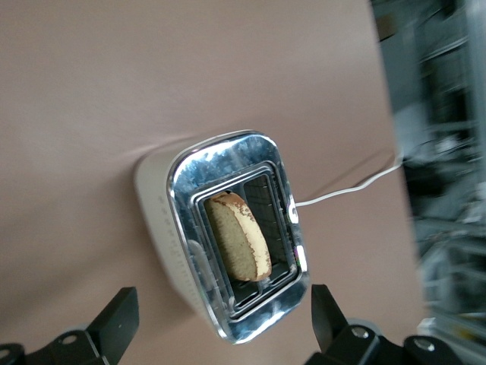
**Question:** The bread, left or right of the fingertips, and how much? (Unit: cm) Use signs: + is left.
**Answer:** -0.7

**Question:** Would the gripper still be short of the toaster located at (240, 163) after advancing 8.4 centimetres in the direction it points? True or false?
**Answer:** True.

**Question:** How far across, left or right, is the toaster from the jaws? (Unit: cm) Use signs: + is left.
**Answer:** -0.7

